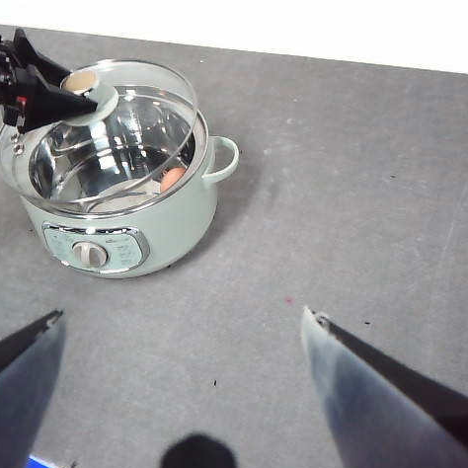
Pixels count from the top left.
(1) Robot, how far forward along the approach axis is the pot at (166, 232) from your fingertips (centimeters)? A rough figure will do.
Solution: 36 centimeters in the pointing direction.
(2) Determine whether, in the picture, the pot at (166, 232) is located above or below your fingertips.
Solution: The pot at (166, 232) appears above the fingertips in the picture.
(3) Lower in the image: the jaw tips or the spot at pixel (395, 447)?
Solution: The spot at pixel (395, 447) is lower in the image.
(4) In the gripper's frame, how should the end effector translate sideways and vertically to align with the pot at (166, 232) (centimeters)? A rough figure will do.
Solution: It's 3 centimeters to the left and 11 centimeters down.
